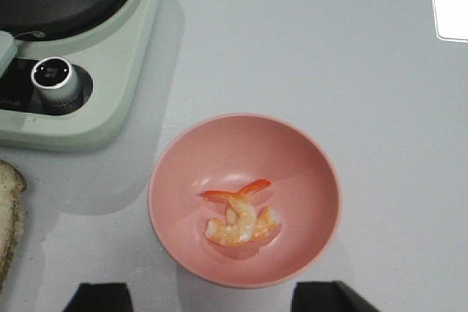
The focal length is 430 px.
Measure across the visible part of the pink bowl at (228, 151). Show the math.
Physical size: about 13.2 cm
Opposite edges: (149, 201), (339, 201)
Apparent size = 339 - 149 = 190 px
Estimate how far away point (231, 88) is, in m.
0.415
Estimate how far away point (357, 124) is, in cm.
39.2
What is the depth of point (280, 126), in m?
0.324
